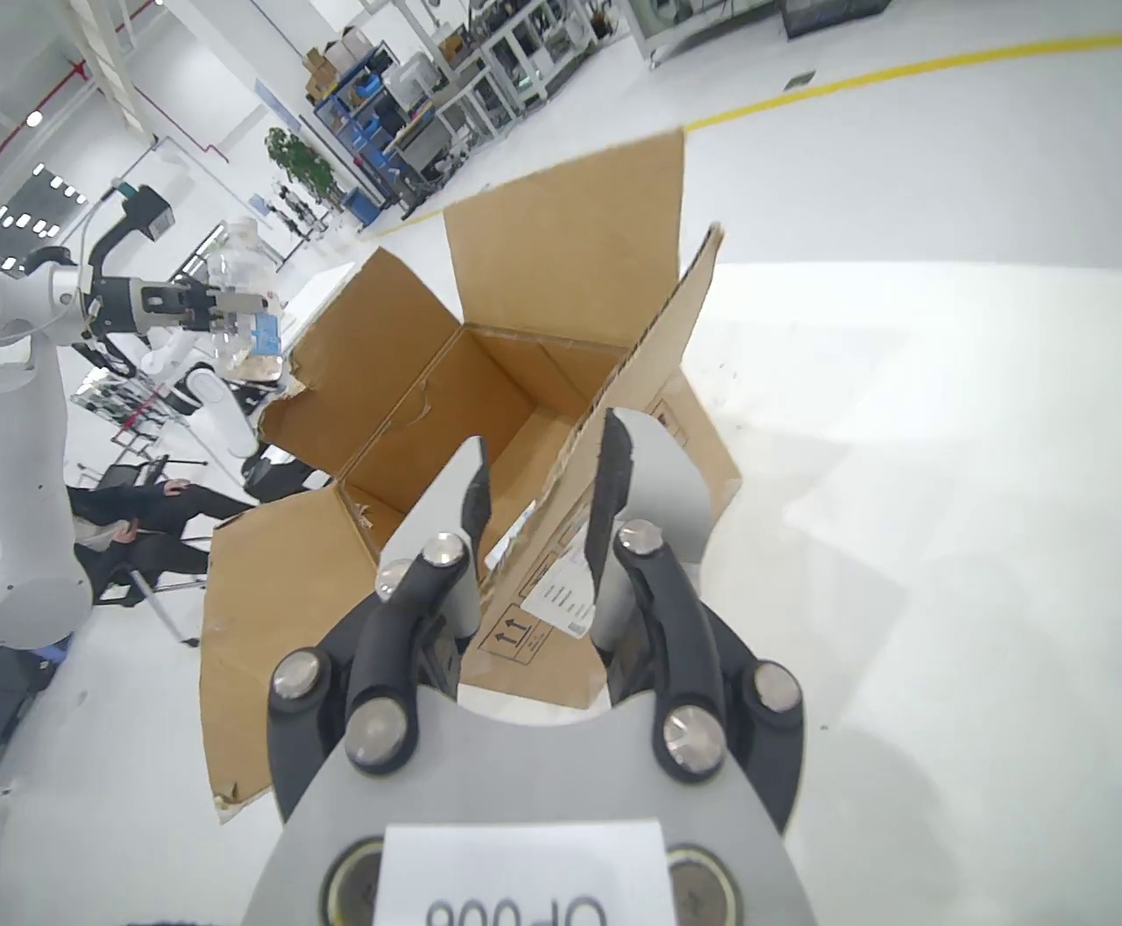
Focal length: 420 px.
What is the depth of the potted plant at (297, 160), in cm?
500.5
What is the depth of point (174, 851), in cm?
150.0
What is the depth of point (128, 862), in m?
1.660
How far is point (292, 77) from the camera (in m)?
4.487
